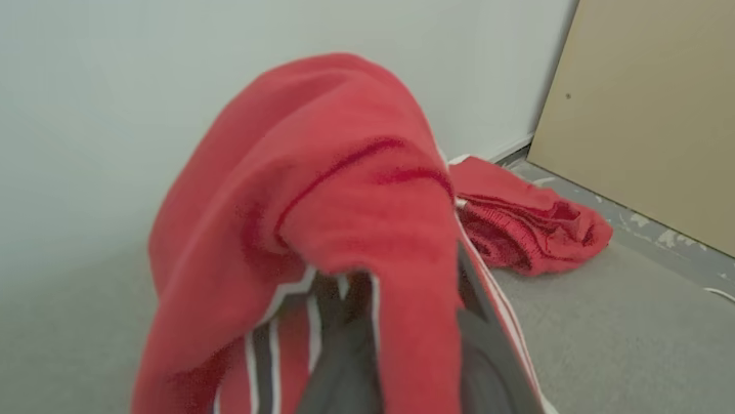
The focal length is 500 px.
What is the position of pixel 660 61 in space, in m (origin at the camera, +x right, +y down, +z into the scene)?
(0.641, -0.318, 1.046)

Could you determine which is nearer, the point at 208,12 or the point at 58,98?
the point at 58,98

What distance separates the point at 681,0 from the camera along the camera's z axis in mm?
987

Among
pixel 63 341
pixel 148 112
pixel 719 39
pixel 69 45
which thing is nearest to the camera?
pixel 63 341

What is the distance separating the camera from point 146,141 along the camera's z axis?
534 mm

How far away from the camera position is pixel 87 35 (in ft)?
1.476

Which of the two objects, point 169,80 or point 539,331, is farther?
point 169,80

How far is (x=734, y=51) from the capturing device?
0.947 meters

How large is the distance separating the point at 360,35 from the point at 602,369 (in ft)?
1.777

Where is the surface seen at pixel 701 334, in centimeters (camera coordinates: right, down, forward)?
(30.5, 11.6, 42.1)

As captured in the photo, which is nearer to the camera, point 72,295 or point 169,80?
point 72,295

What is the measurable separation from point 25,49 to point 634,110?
3.735ft

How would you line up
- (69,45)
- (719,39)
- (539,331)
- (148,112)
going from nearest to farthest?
(539,331) < (69,45) < (148,112) < (719,39)

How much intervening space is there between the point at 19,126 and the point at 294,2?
1.055ft

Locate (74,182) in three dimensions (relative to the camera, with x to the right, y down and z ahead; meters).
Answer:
(-0.284, -0.023, 0.492)

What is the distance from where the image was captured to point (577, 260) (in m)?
0.464

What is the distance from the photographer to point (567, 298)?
16.94 inches

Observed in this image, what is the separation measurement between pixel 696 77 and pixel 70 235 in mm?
1155

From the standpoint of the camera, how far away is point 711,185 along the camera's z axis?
1.051 meters

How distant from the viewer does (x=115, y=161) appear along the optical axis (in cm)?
51.7

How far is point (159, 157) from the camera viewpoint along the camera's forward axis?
552 millimetres

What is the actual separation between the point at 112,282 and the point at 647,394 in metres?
0.399

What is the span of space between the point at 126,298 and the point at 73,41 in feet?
0.814
